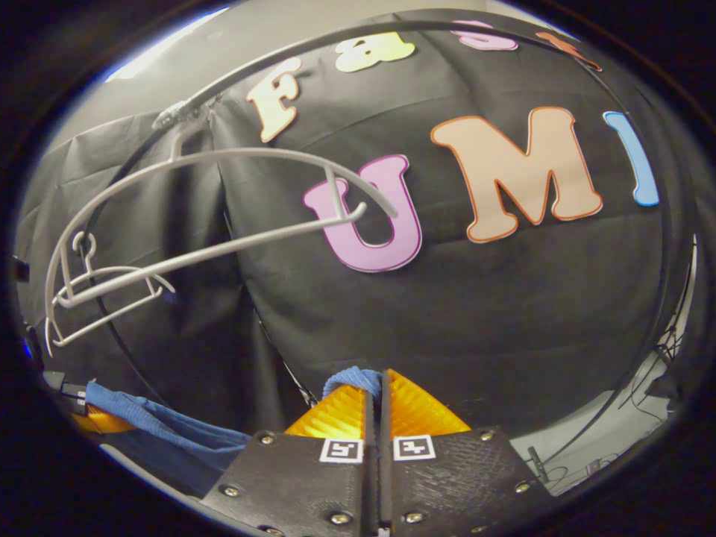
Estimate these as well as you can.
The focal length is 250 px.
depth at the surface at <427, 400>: 9.5 cm.
